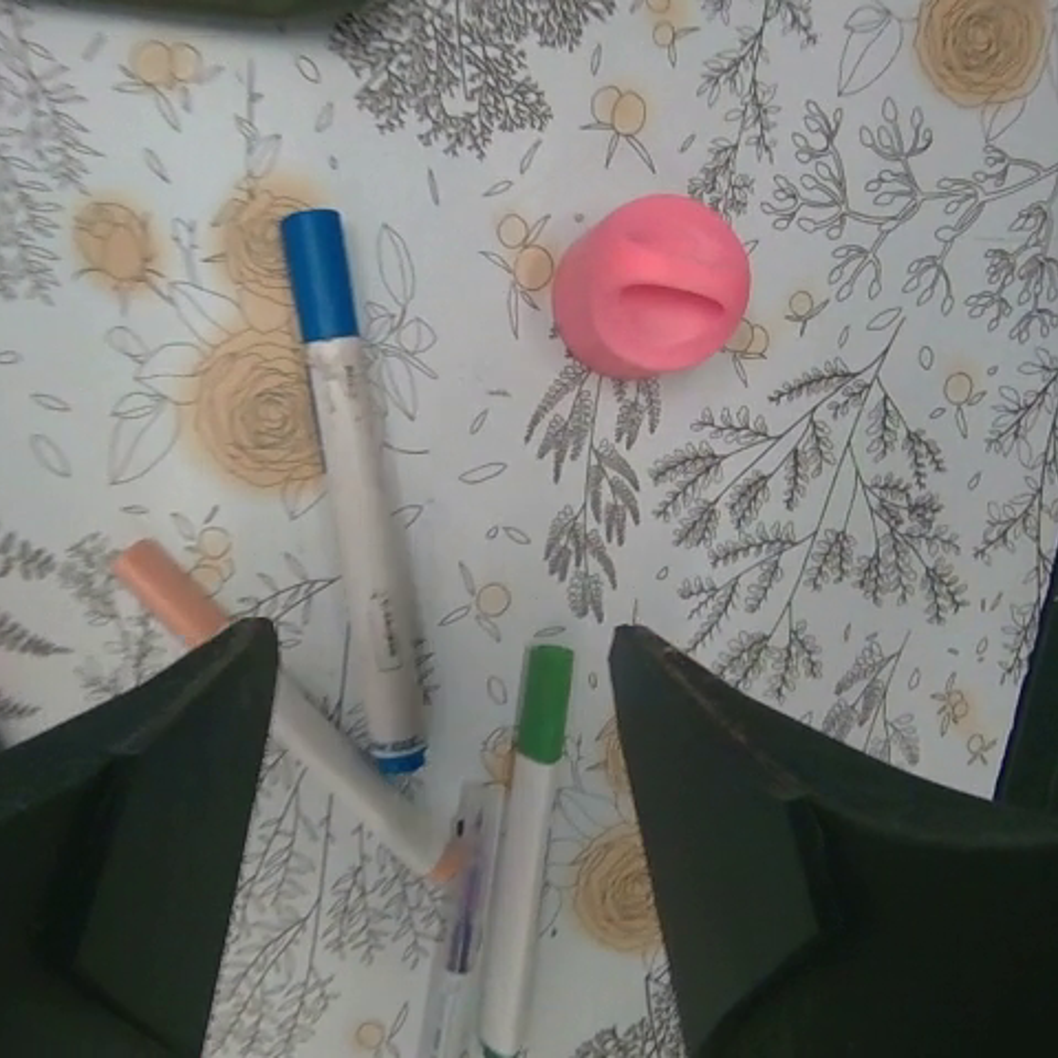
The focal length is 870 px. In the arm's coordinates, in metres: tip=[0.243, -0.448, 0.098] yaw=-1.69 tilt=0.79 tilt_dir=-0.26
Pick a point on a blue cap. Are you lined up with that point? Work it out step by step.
Blue cap: pixel (314, 236)
Spot straight below the gripper: (403, 578)
Offset right in the picture ≈ -0.022 m
Offset up in the picture ≈ 0.084 m
Picture right, in the arm's axes = (cos(yaw), sin(yaw)) = (cos(-1.69), sin(-1.69)) = (-0.119, -0.993)
Picture up, in the arm's axes = (-sin(yaw), cos(yaw)) = (0.993, -0.119)
Move = offset right × picture right + offset up × picture up = -0.022 × (-0.119, -0.993) + 0.084 × (0.993, -0.119) = (0.086, 0.012) m
Goal = tip + move = (0.243, -0.448) + (0.086, 0.012) = (0.329, -0.436) m
Distance to move = √(0.086² + 0.012²) = 0.087 m
Lined up (within 0.02 m)? 0.087 ≥ 0.02, so no
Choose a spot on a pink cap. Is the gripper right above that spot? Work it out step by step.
Pink cap: pixel (651, 292)
Spot straight below the gripper: (403, 578)
Offset right in the picture ≈ 0.056 m
Offset up in the picture ≈ 0.070 m
Picture right, in the arm's axes = (cos(yaw), sin(yaw)) = (cos(-1.69), sin(-1.69)) = (-0.119, -0.993)
Picture up, in the arm's axes = (-sin(yaw), cos(yaw)) = (0.993, -0.119)
Move = offset right × picture right + offset up × picture up = 0.056 × (-0.119, -0.993) + 0.070 × (0.993, -0.119) = (0.063, -0.064) m
Goal = tip + move = (0.243, -0.448) + (0.063, -0.064) = (0.306, -0.512) m
Distance to move = √(0.063² + (-0.064)²) = 0.090 m
Lined up (within 0.02 m)? 0.090 ≥ 0.02, so no
